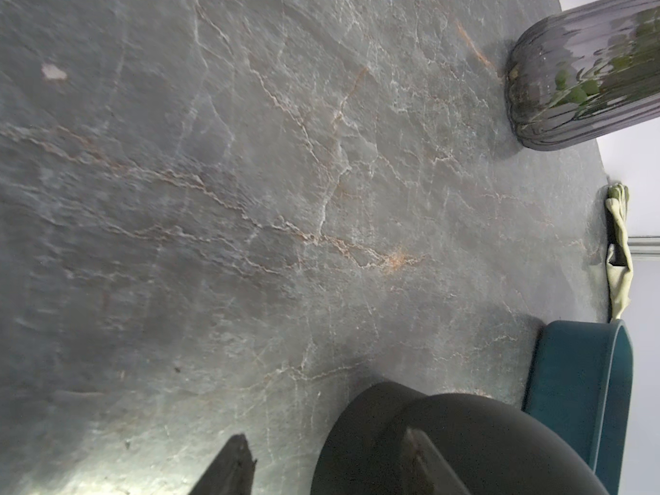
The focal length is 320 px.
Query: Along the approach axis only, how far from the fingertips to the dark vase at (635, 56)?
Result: around 20.6 cm
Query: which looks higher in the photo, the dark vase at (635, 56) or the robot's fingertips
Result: the dark vase at (635, 56)
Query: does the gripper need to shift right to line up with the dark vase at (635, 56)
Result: yes
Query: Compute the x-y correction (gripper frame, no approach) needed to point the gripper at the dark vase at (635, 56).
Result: right 22.3 cm, up 11.1 cm
